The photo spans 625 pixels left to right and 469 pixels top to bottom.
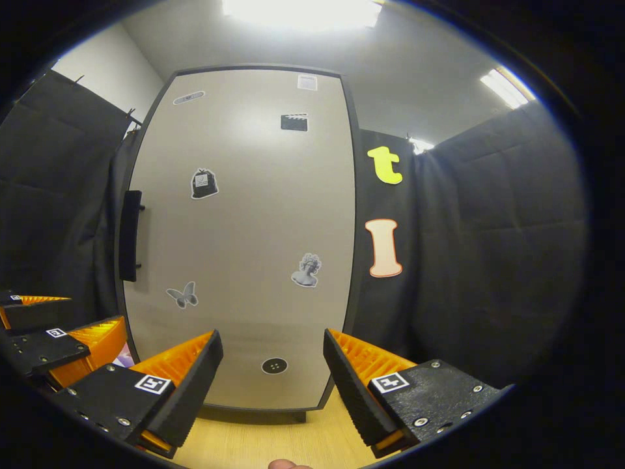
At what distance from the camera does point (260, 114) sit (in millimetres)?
282

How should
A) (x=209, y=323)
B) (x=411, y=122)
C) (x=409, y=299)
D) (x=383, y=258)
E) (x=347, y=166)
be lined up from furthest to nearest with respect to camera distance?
(x=411, y=122) > (x=383, y=258) > (x=409, y=299) > (x=347, y=166) > (x=209, y=323)

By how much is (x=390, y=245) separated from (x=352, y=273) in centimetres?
67.4

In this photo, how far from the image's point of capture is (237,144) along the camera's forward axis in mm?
272

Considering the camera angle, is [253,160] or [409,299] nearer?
[253,160]

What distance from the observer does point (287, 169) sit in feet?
0.93

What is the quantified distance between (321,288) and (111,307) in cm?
103.5

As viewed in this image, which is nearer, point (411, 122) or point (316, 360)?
point (316, 360)

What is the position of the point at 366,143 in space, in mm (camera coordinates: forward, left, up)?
(1085, -339, 592)

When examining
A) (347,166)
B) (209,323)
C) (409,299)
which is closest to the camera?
(209,323)

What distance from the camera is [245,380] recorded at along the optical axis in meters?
0.26

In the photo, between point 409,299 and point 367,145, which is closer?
point 409,299

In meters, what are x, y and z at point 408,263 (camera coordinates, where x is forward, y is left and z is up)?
(0.803, -0.408, -0.131)

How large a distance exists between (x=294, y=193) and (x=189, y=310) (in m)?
0.25

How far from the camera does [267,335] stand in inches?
10.51

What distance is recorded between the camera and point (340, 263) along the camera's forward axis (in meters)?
0.29

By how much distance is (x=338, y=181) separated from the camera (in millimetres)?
298

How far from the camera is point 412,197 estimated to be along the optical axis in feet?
2.79

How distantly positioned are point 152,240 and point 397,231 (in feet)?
2.97

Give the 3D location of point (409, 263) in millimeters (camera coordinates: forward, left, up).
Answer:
(800, -410, -131)

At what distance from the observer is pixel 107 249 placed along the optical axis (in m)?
0.63

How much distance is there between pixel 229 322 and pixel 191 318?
0.06m

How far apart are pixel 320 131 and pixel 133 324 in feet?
1.57
